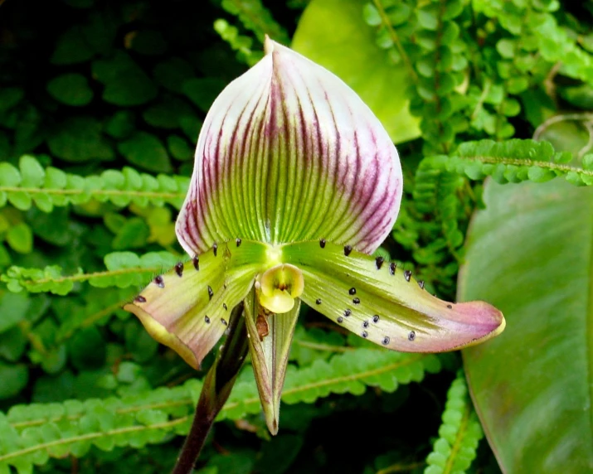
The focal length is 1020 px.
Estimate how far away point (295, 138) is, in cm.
24.5
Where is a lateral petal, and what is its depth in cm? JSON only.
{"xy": [386, 302], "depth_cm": 24.8}
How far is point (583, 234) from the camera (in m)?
0.332
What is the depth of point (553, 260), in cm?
32.9
